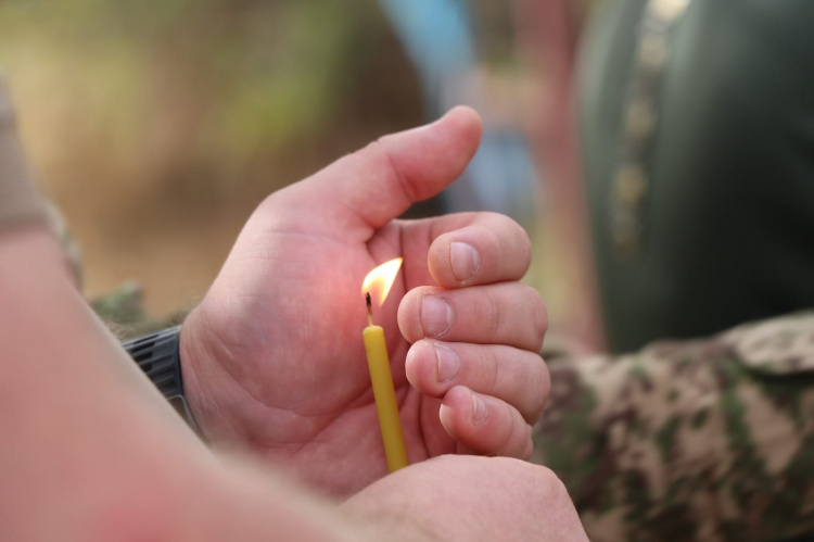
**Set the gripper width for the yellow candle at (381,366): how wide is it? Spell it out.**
Six millimetres

